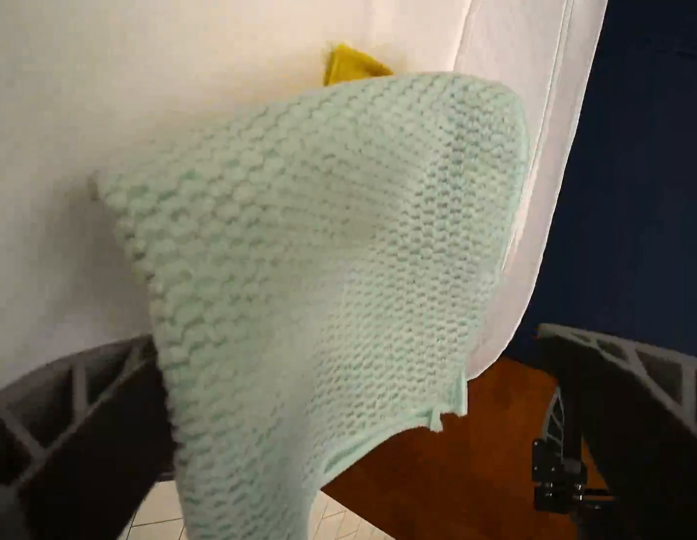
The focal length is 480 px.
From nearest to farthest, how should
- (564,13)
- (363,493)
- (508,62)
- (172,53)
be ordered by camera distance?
(172,53), (508,62), (564,13), (363,493)

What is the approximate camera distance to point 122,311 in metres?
0.12

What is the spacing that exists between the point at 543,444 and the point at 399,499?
0.75 meters

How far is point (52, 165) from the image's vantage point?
9.4cm

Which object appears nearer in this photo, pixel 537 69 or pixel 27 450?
pixel 27 450

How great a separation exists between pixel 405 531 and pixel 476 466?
9.09 inches

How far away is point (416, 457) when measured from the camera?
998 mm

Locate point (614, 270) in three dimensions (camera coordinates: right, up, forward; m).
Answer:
(0.701, -0.013, 1.202)

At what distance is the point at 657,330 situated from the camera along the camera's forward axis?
3.705 ft

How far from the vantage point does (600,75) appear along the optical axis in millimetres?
1280

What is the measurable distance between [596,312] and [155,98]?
1.32m

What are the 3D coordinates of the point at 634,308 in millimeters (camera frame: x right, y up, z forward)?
(731, -113, 1165)

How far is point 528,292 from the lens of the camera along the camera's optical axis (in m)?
0.60

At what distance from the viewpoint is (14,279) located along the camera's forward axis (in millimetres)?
95

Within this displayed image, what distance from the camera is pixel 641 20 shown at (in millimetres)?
1233

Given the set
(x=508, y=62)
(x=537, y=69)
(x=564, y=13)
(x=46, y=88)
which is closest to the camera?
(x=46, y=88)

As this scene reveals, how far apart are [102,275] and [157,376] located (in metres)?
0.04

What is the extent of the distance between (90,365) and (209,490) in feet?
0.15

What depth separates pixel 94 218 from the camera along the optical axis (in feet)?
0.35

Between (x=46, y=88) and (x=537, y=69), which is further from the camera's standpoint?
(x=537, y=69)

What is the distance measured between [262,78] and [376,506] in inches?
42.62

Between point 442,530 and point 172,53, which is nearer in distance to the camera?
point 172,53

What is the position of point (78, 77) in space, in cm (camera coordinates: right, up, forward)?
(-5.6, 3.8, 9.2)
